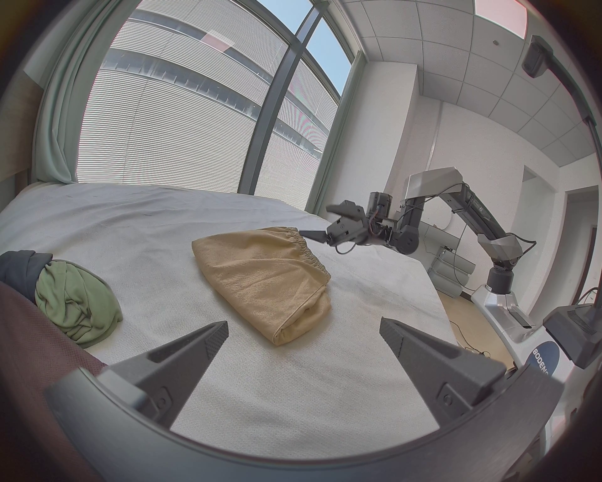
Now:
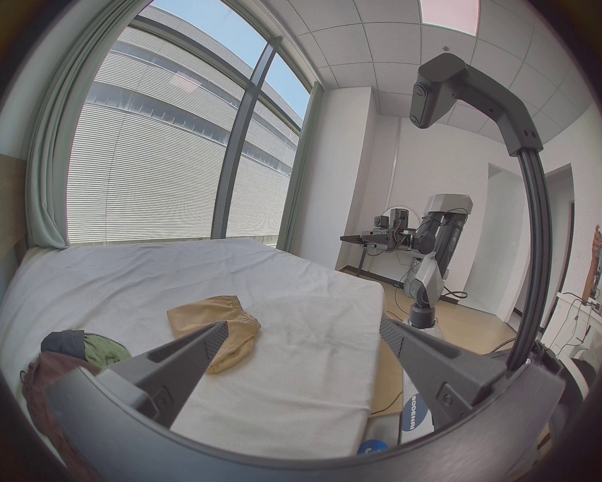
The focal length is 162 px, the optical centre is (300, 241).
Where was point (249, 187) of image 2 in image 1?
[283, 146]
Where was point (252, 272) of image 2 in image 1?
[293, 225]
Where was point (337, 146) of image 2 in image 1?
[378, 119]
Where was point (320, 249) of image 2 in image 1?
hidden
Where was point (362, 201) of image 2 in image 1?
[396, 181]
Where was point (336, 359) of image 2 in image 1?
[423, 325]
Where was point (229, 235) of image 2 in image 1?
[257, 194]
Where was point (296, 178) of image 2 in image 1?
[332, 146]
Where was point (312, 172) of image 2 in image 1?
[349, 142]
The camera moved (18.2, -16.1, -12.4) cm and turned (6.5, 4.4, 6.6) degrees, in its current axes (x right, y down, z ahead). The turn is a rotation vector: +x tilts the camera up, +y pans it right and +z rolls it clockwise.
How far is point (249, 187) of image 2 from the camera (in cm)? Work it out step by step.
Match in image 1: (283, 146)
Lens distortion: too large to triangulate
Depth by eye ≈ 171.5 cm
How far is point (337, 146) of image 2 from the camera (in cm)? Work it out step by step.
Match in image 1: (378, 119)
Lens distortion: too large to triangulate
Depth by eye ≈ 204.4 cm
